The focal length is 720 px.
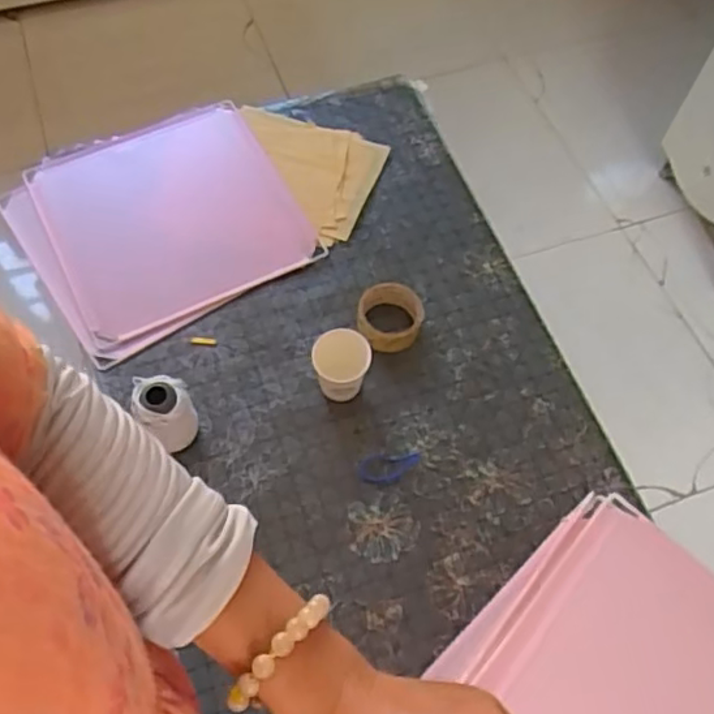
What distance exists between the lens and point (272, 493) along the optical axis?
2.953 ft

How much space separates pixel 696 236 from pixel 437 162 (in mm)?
890

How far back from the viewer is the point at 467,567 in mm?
879

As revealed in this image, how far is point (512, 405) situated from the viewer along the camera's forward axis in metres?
0.988

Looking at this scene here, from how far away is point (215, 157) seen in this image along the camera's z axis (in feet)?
3.726

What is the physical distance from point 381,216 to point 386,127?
0.216 meters

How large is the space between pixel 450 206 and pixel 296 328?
330mm

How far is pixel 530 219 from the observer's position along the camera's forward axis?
1704 millimetres

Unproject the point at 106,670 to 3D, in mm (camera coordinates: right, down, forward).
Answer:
(-76, 95, 219)

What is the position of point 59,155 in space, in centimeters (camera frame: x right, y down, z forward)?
(-47.4, -32.0, 114.1)

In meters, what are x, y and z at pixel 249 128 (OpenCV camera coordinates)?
(-0.173, -0.367, 1.156)

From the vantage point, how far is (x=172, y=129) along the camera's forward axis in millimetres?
1172

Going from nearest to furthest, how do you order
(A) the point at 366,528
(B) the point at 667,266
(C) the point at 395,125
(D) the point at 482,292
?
(A) the point at 366,528
(D) the point at 482,292
(C) the point at 395,125
(B) the point at 667,266

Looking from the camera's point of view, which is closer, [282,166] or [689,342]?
[282,166]

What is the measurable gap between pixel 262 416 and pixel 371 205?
390mm

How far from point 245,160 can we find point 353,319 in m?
0.331

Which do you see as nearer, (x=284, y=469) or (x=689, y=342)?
(x=284, y=469)

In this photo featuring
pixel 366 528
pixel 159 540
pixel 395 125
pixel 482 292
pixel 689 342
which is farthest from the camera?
pixel 689 342

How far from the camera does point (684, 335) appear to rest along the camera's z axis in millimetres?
1593

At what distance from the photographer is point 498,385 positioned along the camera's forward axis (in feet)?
3.281

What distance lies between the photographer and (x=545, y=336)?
1.036 metres

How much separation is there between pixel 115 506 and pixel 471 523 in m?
0.649

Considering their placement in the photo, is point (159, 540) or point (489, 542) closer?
point (159, 540)
